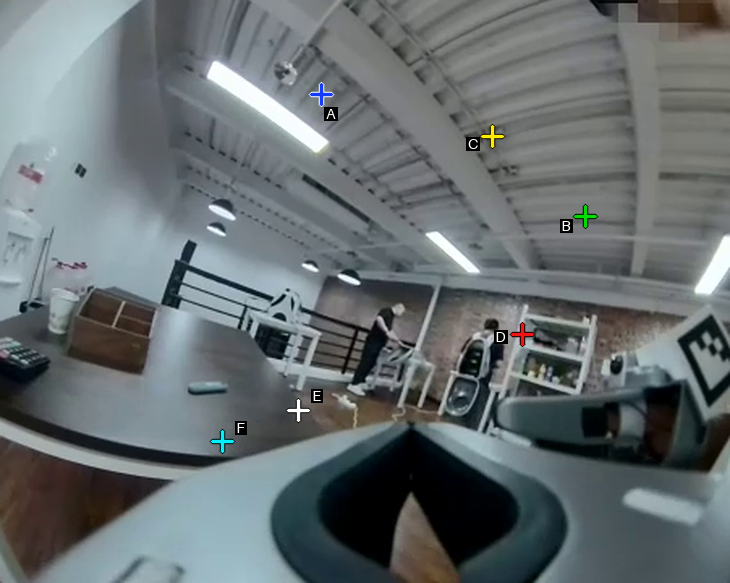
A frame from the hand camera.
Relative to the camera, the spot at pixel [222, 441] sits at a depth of 35 centimetres.
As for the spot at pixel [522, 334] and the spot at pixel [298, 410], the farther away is the spot at pixel [522, 334].
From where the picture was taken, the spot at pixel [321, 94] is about 204 centimetres away.
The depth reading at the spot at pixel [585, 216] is 202 centimetres.
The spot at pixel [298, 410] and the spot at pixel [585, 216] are 320 centimetres apart.
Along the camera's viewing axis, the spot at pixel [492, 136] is 181 centimetres out.
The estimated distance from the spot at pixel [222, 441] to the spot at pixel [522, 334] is 367 centimetres.
